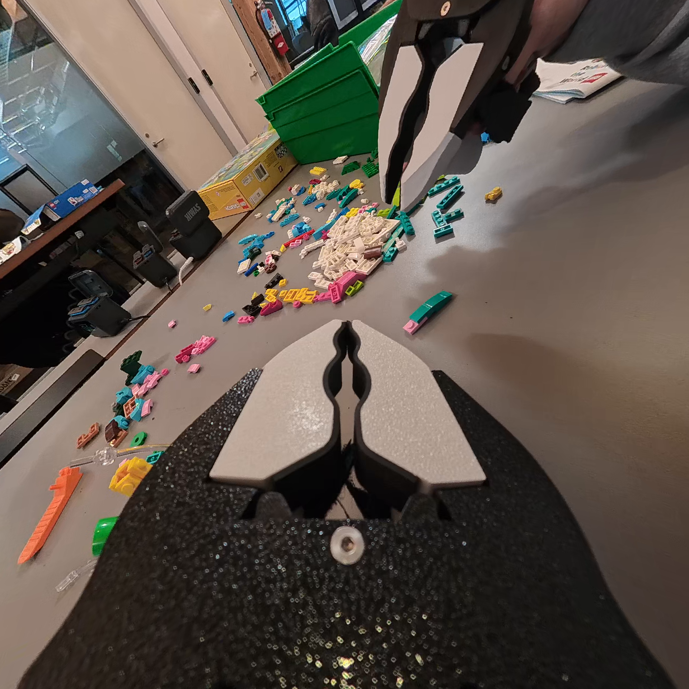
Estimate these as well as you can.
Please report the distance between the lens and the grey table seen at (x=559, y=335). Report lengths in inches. ~6.1 inches
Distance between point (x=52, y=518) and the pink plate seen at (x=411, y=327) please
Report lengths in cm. ~33.4 centimetres
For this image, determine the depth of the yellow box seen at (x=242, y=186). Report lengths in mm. ~543 millimetres
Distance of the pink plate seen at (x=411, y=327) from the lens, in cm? ~19.7 centimetres
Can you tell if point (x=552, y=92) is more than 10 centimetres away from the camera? Yep
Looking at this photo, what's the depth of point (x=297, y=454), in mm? ~69 millimetres
